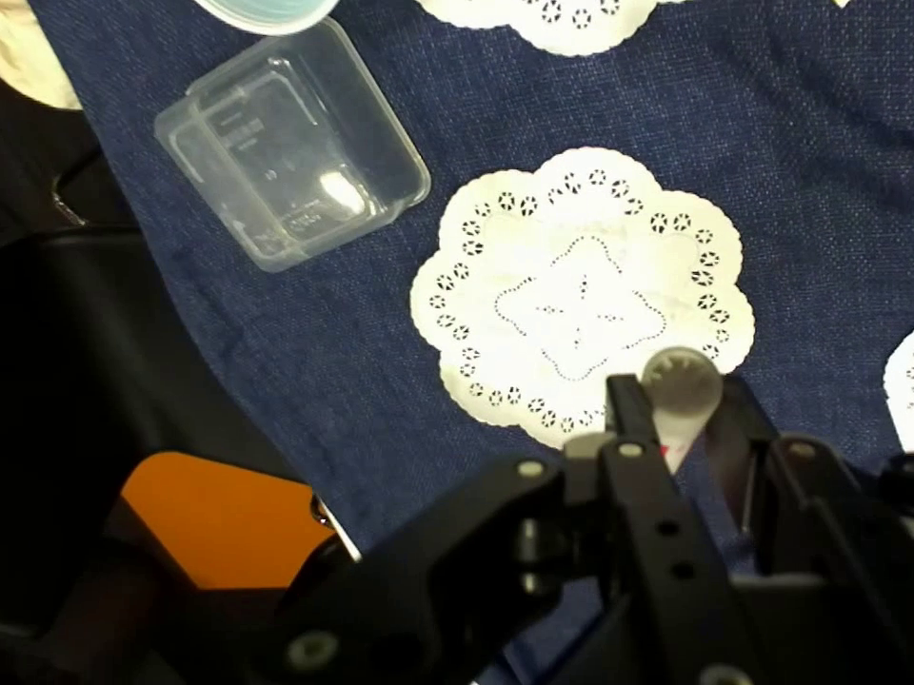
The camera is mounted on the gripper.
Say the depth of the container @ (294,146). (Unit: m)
around 0.419m

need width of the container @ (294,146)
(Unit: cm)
around 13.0cm

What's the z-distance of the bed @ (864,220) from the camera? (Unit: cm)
around 43.7cm

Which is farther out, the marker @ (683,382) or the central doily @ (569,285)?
the central doily

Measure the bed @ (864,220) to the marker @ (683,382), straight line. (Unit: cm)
around 33.5cm

